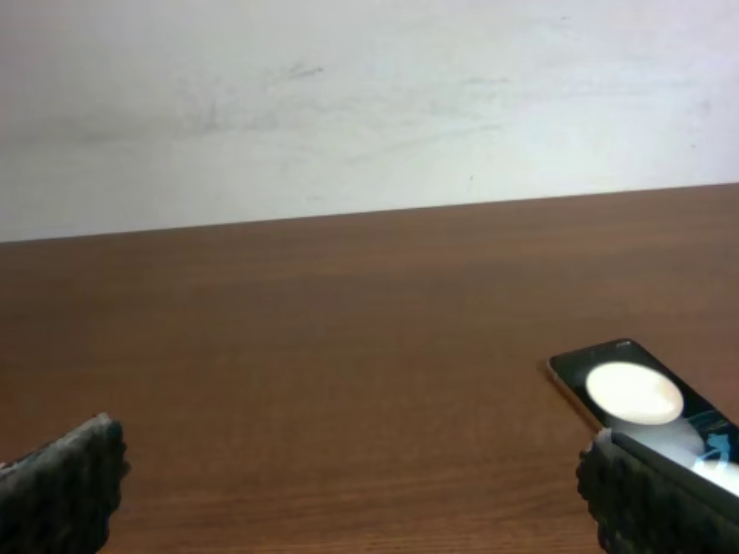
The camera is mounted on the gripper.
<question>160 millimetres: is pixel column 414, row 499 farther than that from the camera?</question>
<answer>Yes</answer>
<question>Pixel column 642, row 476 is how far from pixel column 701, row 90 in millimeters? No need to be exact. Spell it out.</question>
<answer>Six hundred thirty-four millimetres</answer>
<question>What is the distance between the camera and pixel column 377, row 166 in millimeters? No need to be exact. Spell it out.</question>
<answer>Six hundred six millimetres</answer>
